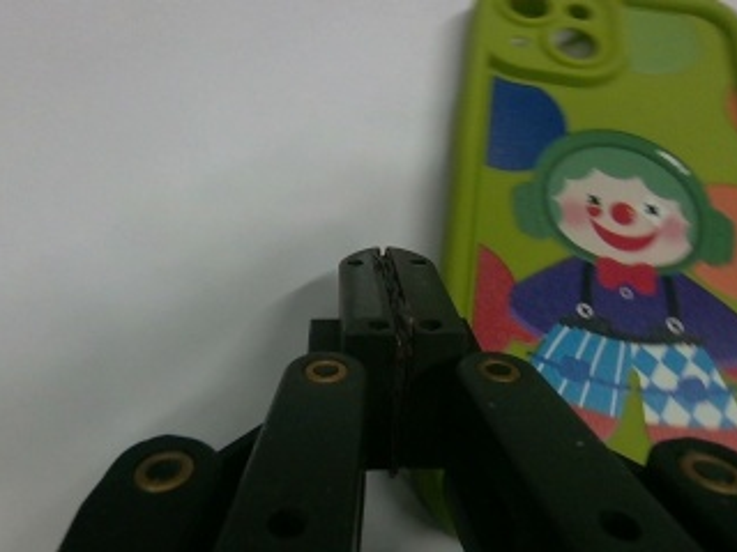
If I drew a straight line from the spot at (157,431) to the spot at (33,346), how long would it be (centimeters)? 3.4 cm
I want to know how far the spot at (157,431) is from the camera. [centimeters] 9.8 cm
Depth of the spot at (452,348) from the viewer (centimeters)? 7.3 cm
